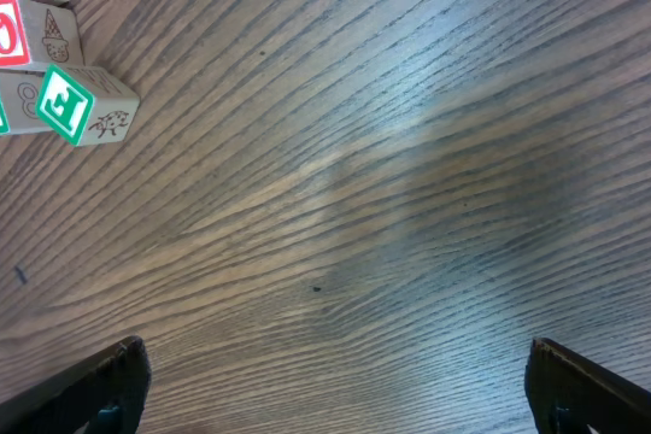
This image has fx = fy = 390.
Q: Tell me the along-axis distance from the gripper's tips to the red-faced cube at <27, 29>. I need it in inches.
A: 5.2in
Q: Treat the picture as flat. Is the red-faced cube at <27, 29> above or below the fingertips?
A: above
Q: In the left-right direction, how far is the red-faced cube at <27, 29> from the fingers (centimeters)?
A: 14.7cm left
